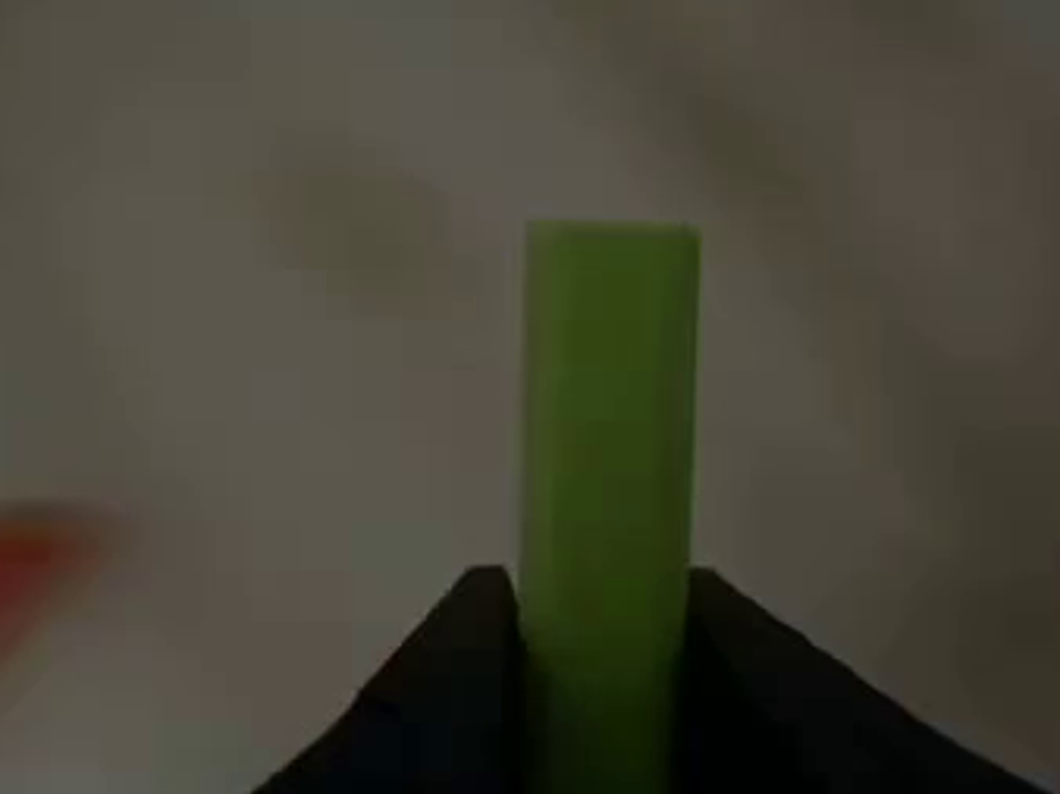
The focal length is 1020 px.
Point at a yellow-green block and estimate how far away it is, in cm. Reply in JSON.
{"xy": [609, 466], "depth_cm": 8.5}
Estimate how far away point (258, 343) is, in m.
0.202
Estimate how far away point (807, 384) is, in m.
0.160
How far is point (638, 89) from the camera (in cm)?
17.7
